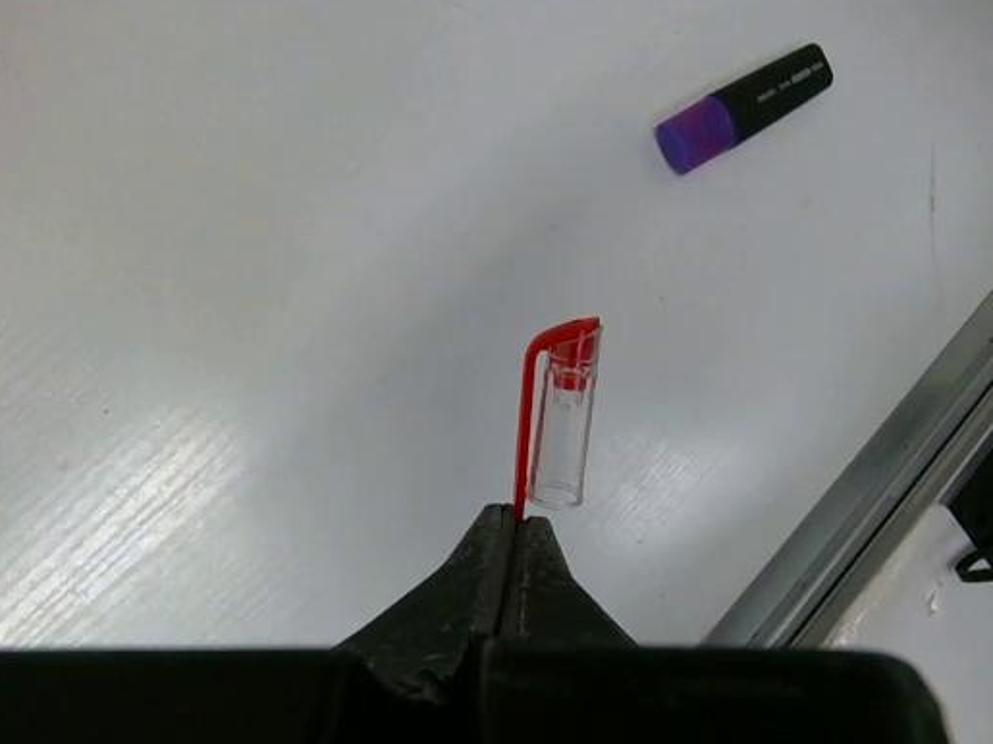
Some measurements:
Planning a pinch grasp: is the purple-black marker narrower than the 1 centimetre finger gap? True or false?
False
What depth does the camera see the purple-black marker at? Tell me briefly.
Somewhere near 36.1 centimetres.
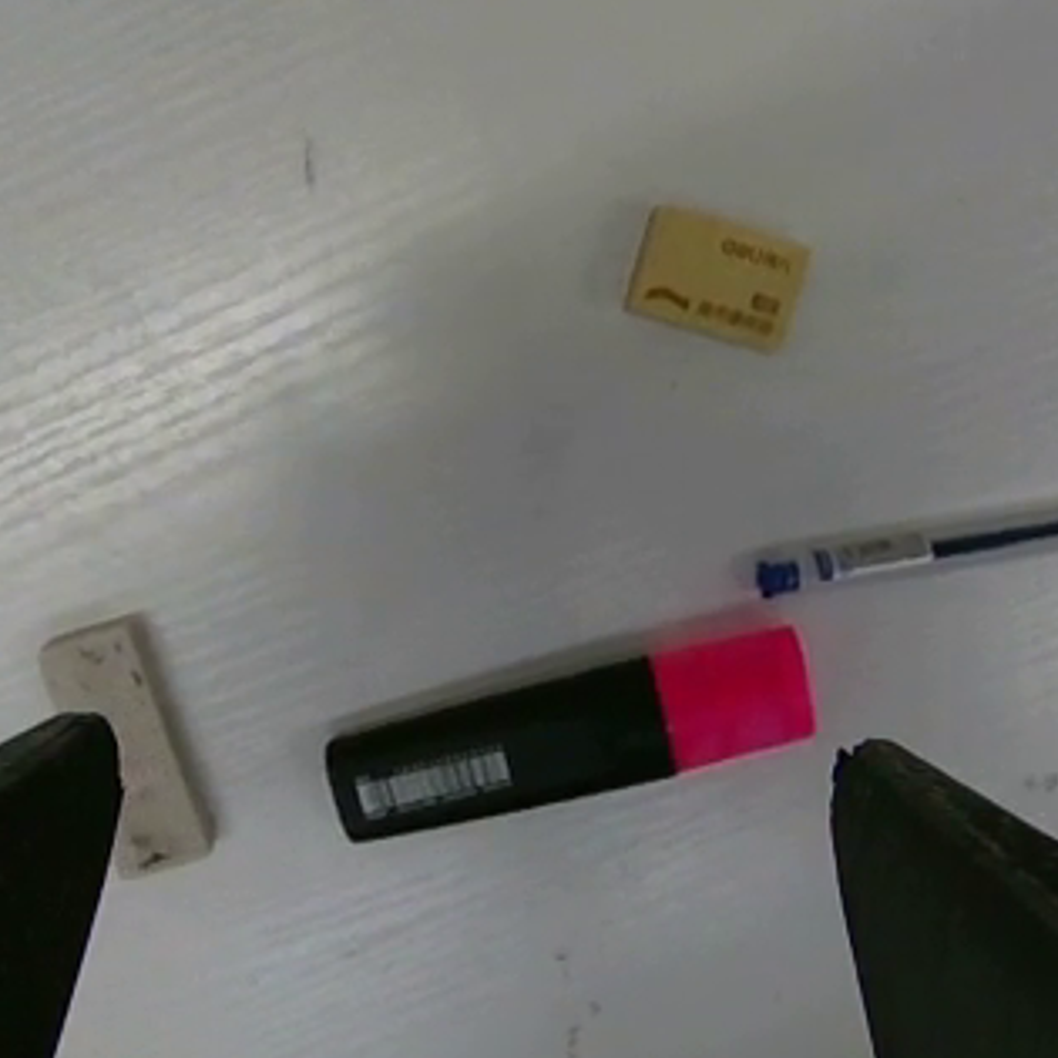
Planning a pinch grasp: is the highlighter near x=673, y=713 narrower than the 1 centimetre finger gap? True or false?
False
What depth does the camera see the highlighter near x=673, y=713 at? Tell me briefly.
Somewhere near 28.0 centimetres.
